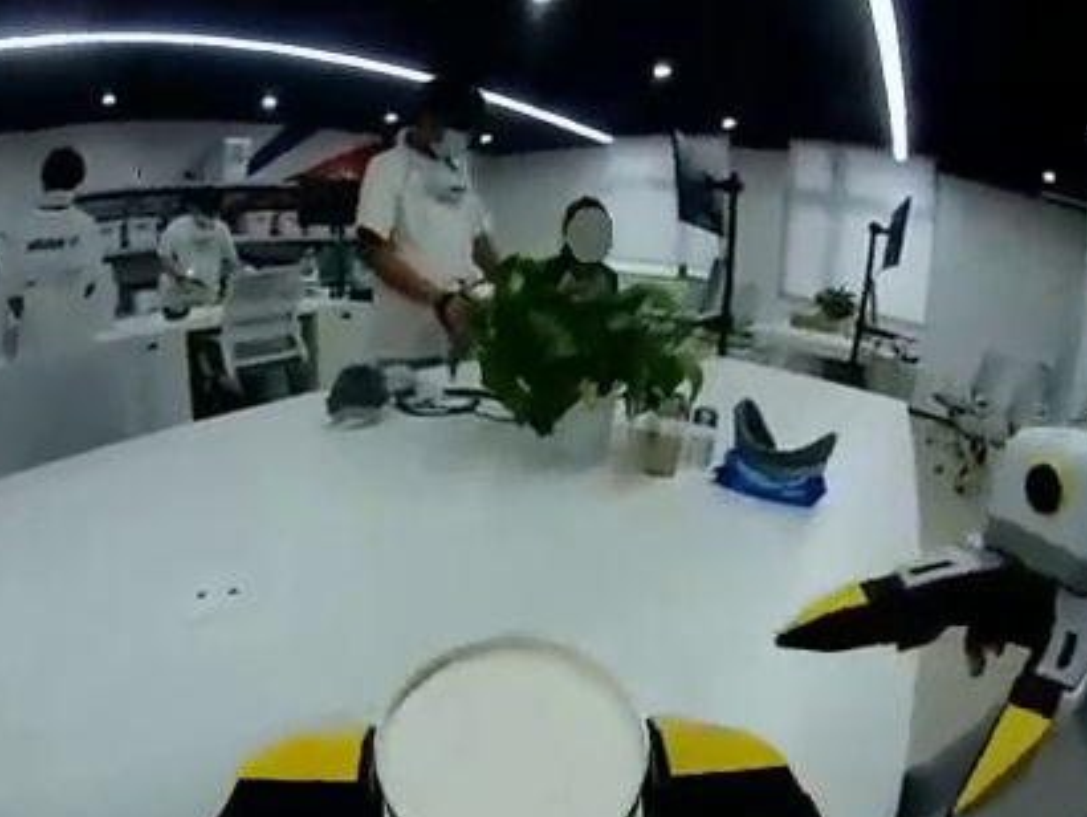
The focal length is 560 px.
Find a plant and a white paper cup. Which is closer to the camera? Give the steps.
Plant: at (558, 343), depth ≈ 75.8 cm
White paper cup: at (510, 749), depth ≈ 9.5 cm
Comparison: 9.5 < 75.8
Closer: white paper cup
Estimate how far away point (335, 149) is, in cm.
525.2
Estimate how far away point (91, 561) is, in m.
0.526
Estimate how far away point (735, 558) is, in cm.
62.0
